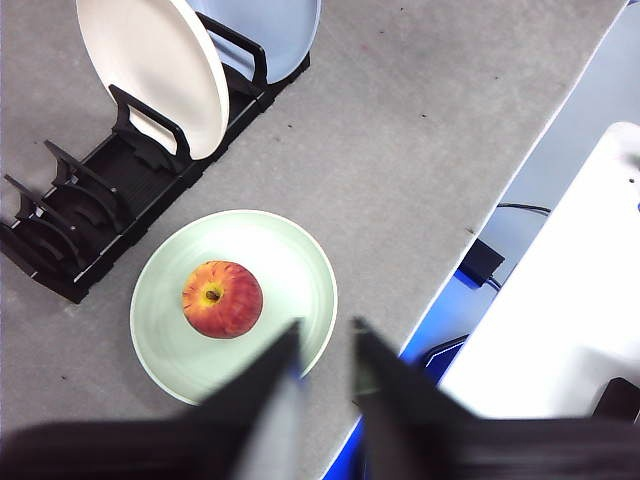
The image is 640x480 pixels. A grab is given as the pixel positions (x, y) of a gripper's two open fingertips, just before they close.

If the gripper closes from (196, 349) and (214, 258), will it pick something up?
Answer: Yes

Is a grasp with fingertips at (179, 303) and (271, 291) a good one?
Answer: Yes

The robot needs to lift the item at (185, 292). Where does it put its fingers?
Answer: [[186, 336], [263, 272]]

